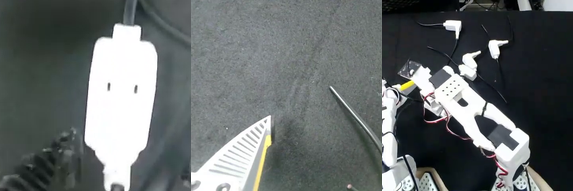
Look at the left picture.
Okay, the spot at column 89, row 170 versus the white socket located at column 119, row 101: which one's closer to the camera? the white socket located at column 119, row 101
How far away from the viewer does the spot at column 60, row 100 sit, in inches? 7.1in
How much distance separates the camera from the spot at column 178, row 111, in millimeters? 179mm
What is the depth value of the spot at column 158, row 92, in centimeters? 17.7cm
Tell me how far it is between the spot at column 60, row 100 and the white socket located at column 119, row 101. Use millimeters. 57mm
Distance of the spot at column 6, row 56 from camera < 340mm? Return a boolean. true
